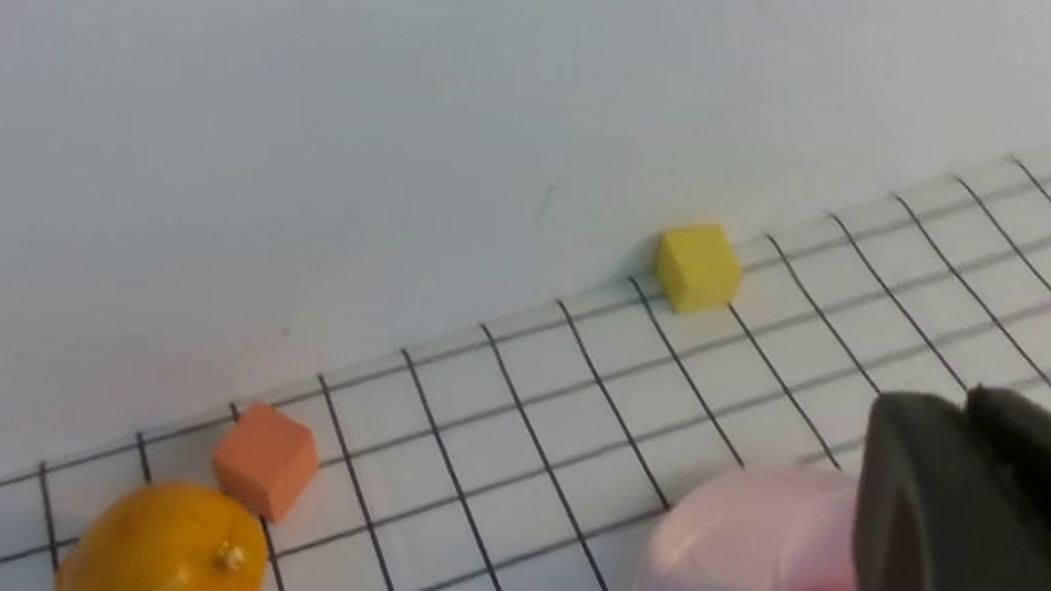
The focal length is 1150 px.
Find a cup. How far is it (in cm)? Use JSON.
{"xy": [741, 559], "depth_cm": 57.1}
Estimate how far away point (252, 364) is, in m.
0.59
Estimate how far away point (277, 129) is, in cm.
49.1
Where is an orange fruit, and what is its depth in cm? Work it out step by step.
Position in the image: (161, 578)
Endpoints: (69, 553), (267, 553)
Size in pixels = 267 - 69 = 198 px
True size ≈ 8.5 cm
Depth = focal length · true size / size in pixels = 1150 · 8.5 / 198 = 49.4 cm
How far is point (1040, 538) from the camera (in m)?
0.09
